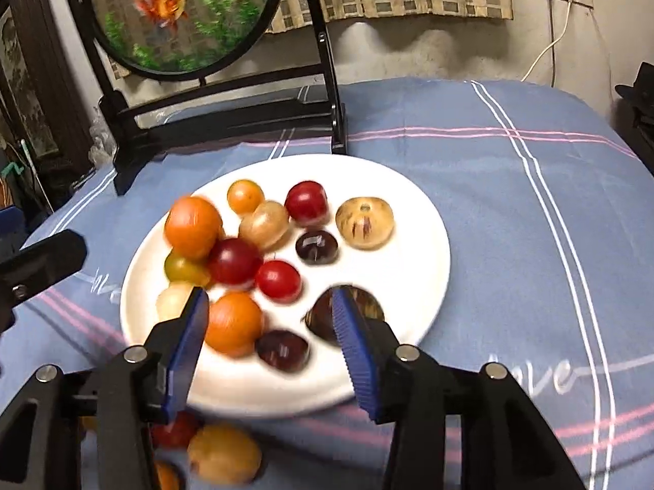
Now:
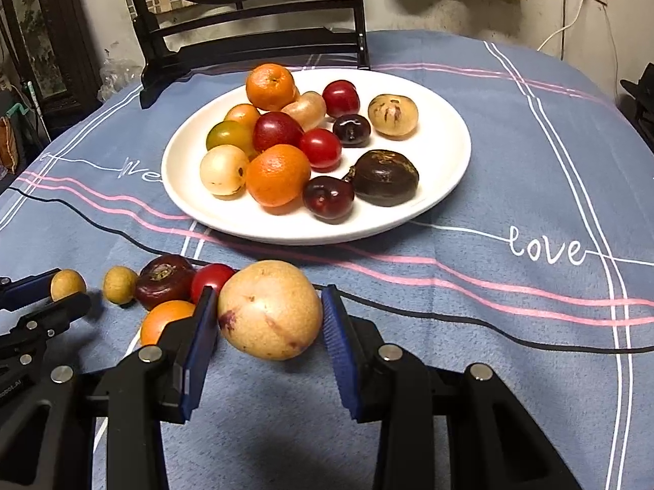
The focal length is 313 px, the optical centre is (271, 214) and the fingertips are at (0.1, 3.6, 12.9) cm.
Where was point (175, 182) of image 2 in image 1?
[134, 321]
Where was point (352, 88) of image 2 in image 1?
[319, 190]
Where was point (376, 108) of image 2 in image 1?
[343, 220]
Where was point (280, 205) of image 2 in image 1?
[236, 355]
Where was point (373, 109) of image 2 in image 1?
[340, 221]
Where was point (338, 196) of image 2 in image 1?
[290, 355]
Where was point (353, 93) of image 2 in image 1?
[320, 197]
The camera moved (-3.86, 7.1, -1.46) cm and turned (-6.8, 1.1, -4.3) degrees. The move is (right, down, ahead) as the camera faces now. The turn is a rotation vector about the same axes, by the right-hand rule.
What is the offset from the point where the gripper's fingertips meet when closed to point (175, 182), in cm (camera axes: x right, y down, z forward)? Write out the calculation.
Same point in image 1: (134, 321)
Lens distortion: too large to triangulate
Estimated depth: about 23.0 cm
Right of the camera: about -7.3 cm
Down from the camera: about -2.5 cm
Offset = (right, down, depth) - fingertips = (-7.3, -2.5, 23.0) - (0.1, 3.6, 12.9) = (-7.4, -6.1, 10.1) cm
Between the fingers? no
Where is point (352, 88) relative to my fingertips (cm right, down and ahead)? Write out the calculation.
Same point in image 1: (319, 190)
Lens distortion: too large to triangulate
Estimated depth: about 27.0 cm
Right of the camera: about 7.6 cm
Down from the camera: about -11.9 cm
Offset = (right, down, depth) - fingertips = (7.6, -11.9, 27.0) - (0.1, 3.6, 12.9) = (7.5, -15.5, 14.1) cm
Between the fingers? no
